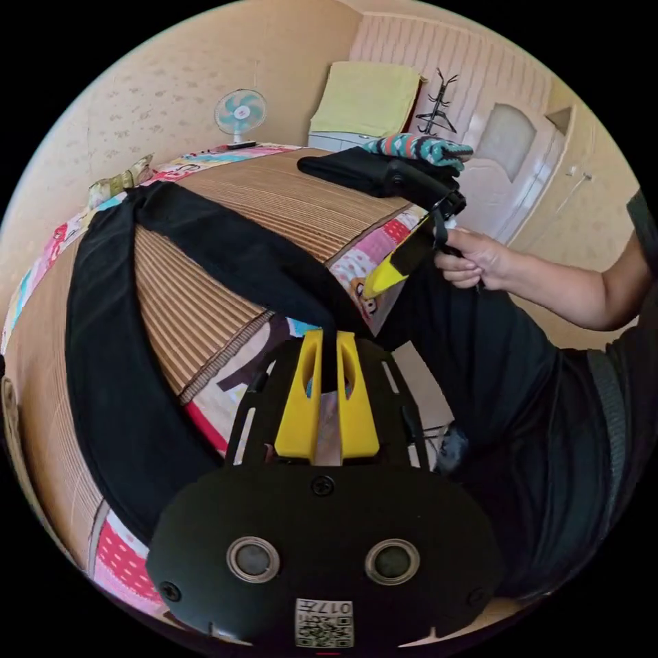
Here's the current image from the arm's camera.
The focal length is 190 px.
Report the depth value at the spot at pixel (x=473, y=397). -> 34cm
Please compare the spot at pixel (x=443, y=313) and the spot at pixel (x=201, y=315) and say which is nearer to the camera. -> The spot at pixel (x=201, y=315)
Which one is closer up, the spot at pixel (x=312, y=175) or the spot at pixel (x=355, y=482)? -> The spot at pixel (x=355, y=482)
